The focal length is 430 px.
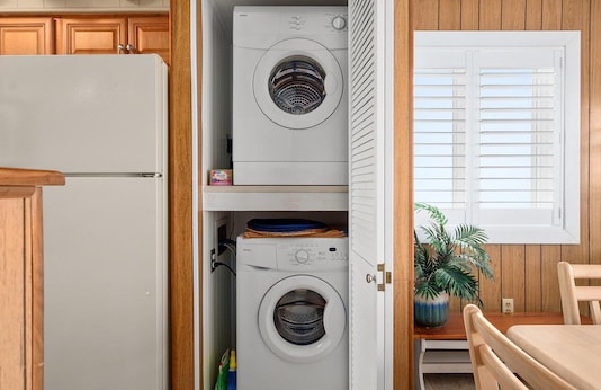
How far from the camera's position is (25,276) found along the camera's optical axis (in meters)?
0.72

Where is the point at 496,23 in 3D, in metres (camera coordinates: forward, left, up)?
(2.95, -1.31, 1.15)

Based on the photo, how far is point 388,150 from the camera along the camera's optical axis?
4.75ft

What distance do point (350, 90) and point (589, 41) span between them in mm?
2082

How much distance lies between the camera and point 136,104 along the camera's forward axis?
70.4 inches

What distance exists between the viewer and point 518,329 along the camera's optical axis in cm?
132

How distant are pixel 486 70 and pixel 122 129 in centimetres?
235

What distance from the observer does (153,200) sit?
5.90 ft

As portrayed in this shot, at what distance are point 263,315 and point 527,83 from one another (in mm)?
2304

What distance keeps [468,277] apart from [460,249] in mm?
451

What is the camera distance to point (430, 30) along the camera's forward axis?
2.93 m

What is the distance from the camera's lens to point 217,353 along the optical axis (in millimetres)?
2316

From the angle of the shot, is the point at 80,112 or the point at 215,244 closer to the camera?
the point at 80,112

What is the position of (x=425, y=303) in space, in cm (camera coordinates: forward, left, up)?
(252, -72, -63)

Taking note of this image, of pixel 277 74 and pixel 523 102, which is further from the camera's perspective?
pixel 523 102

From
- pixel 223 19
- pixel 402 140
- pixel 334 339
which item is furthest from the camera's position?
pixel 223 19

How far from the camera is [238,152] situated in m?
2.13

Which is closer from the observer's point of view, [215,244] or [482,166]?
[215,244]

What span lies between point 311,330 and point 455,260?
1021mm

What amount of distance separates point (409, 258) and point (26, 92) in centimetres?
168

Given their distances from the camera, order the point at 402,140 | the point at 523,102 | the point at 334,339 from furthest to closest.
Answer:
the point at 523,102, the point at 334,339, the point at 402,140

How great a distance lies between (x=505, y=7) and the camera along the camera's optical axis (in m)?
2.96

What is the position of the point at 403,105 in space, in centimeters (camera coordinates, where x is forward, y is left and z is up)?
(163, -38, 33)
